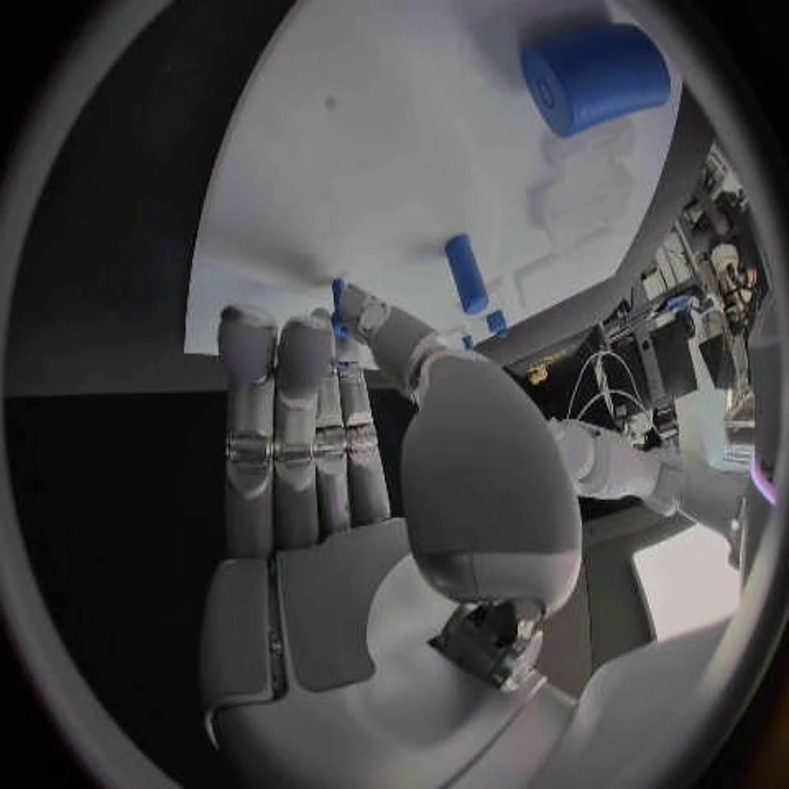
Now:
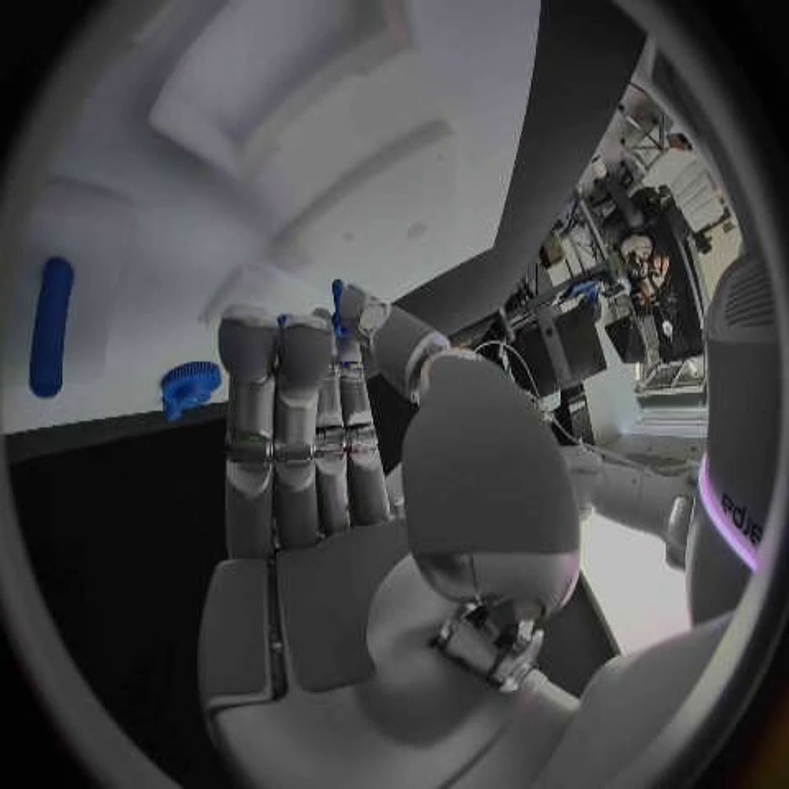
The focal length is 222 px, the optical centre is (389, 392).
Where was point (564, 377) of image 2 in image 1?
[658, 395]
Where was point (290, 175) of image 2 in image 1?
[550, 240]
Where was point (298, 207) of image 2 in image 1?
[543, 254]
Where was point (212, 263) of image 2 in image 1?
[492, 271]
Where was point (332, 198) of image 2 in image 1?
[558, 252]
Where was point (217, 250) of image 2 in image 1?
[500, 265]
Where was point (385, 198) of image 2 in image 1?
[576, 253]
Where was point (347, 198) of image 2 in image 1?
[563, 253]
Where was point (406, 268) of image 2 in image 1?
[564, 289]
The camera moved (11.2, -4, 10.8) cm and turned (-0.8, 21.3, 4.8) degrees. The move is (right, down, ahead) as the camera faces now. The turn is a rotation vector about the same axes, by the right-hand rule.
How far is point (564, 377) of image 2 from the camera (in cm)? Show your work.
In image 1: (658, 395)
Lens distortion: too large to triangulate
Estimated depth ≈ 91.3 cm
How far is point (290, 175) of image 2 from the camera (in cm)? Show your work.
In image 1: (550, 240)
Lens distortion: too large to triangulate
Estimated depth ≈ 7.4 cm
